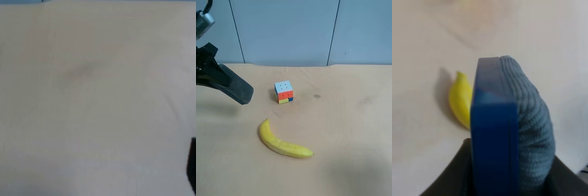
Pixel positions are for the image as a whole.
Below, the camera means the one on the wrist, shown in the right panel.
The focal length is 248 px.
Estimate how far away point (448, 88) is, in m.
0.305
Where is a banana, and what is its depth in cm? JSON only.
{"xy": [460, 102], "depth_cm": 29.3}
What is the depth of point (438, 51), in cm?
29.6
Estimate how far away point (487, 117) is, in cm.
7.3
